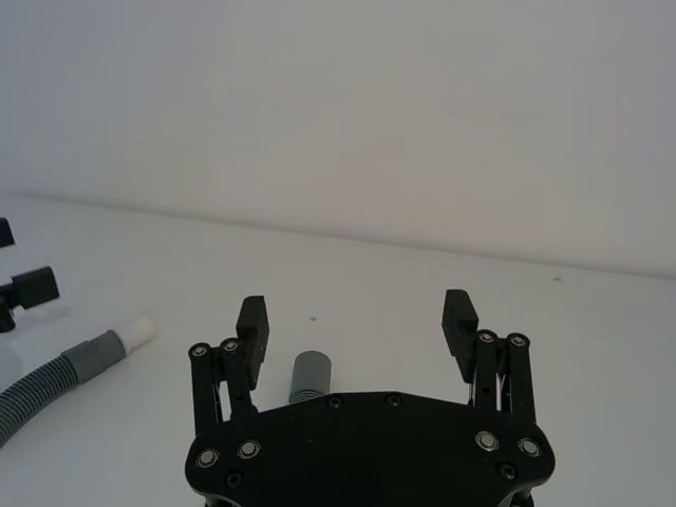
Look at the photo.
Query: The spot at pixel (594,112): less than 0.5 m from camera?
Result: Yes
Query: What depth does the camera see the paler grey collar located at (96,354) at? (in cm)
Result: Approximately 29.0 cm.
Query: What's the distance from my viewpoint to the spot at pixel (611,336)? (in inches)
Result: 14.0 in or so.
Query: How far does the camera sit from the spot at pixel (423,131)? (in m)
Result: Close to 0.391 m.
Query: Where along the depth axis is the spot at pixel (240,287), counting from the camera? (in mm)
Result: 390 mm or so.
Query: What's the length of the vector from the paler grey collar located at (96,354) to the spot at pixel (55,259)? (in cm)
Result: Estimated: 18.0 cm.
